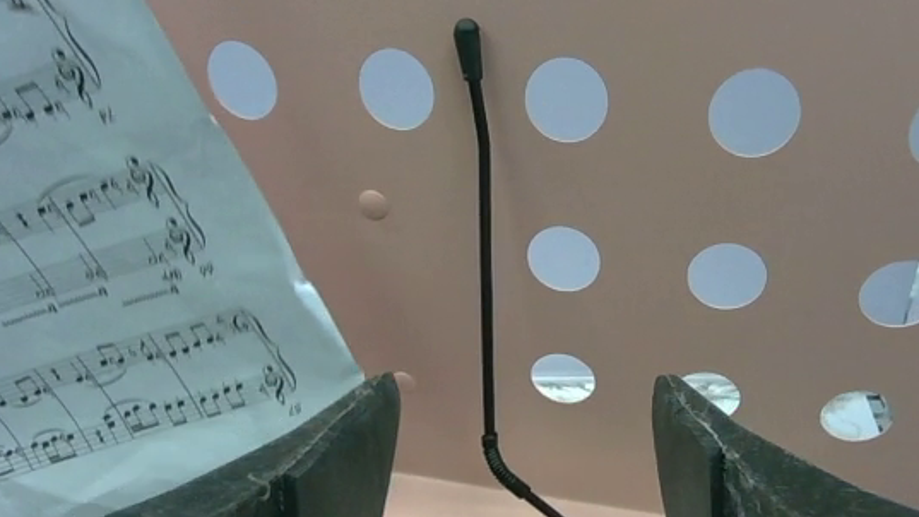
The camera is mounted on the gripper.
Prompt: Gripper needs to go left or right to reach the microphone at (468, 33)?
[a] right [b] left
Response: b

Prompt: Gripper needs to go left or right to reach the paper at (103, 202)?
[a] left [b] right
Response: a

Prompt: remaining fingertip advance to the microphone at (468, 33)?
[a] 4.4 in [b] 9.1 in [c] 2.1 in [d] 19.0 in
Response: c

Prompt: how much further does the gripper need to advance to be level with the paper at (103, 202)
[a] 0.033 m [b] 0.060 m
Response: a

